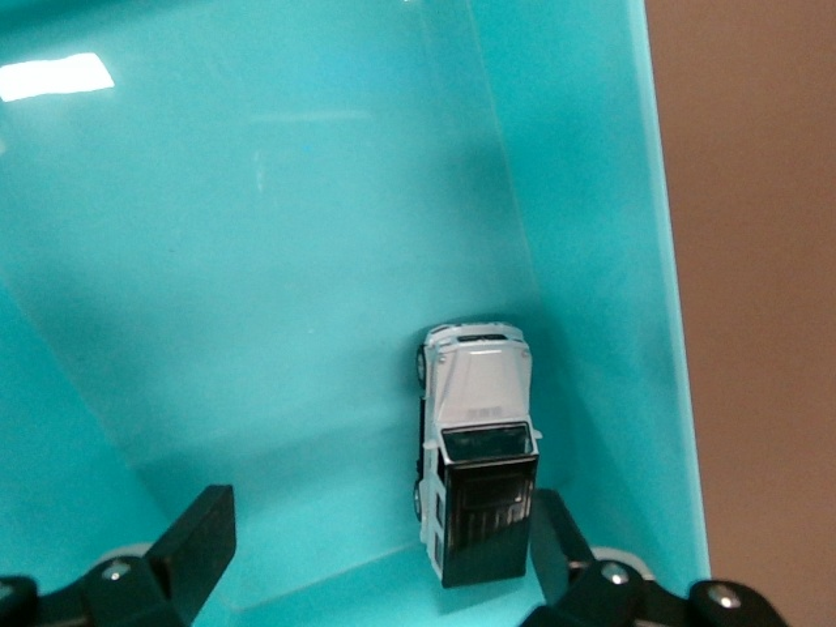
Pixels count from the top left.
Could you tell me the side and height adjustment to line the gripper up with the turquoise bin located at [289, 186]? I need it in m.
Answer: 0.045 m to the left; 0.109 m up.
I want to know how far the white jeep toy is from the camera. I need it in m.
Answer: Approx. 0.224 m.
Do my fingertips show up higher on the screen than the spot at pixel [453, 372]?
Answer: No.
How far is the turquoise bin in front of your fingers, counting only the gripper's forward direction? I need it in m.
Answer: Approx. 0.067 m.
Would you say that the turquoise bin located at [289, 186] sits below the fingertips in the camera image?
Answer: No.
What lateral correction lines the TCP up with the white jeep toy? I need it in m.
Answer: 0.036 m to the right.
